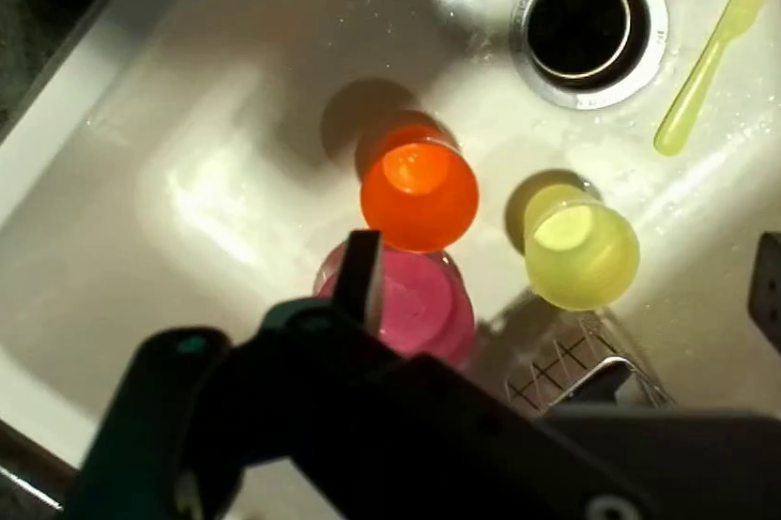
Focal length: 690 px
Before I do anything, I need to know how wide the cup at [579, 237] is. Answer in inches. 3.2 inches
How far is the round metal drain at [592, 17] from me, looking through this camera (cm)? 49.3 centimetres
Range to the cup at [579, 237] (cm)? 49.8 centimetres
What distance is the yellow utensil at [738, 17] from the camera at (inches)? 19.3 inches
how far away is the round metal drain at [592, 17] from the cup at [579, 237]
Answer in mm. 159 millimetres
